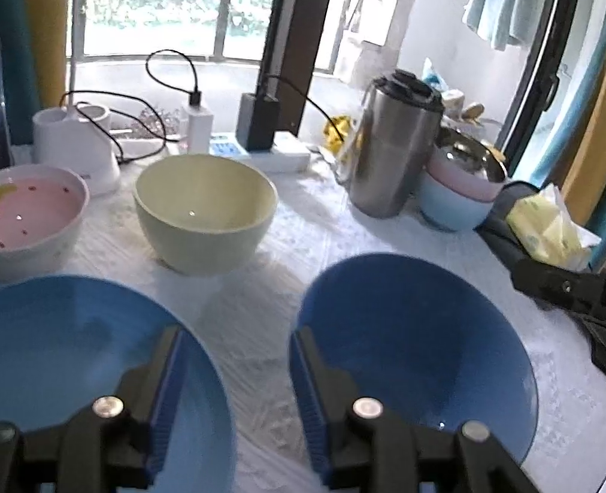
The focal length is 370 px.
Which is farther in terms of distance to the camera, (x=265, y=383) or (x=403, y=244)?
(x=403, y=244)

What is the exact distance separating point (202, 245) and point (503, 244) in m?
0.403

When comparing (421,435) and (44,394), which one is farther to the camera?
(44,394)

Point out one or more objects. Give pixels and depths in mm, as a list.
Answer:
- light blue plate [27, 353]: 179 mm
- pink strawberry bowl [21, 215]: 259 mm
- darker blue bowl [428, 341]: 263 mm
- pale yellow bowl [203, 209]: 341 mm

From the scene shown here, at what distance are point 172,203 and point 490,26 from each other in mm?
1842

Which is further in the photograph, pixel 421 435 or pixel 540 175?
pixel 540 175

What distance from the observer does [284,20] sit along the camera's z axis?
50.2cm

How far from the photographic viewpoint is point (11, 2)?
22.3cm

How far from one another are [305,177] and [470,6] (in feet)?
5.935

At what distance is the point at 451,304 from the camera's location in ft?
0.833

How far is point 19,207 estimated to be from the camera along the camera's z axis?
257 mm

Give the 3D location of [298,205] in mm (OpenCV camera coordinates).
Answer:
(-5, -47, 422)

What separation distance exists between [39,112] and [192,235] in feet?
0.854

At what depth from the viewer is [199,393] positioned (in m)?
0.187

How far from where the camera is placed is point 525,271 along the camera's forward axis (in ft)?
0.560

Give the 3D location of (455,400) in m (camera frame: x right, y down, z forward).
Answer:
(0.118, 0.111, 0.239)

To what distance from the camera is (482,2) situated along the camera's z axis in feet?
4.749

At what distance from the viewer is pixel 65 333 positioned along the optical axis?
7.72 inches
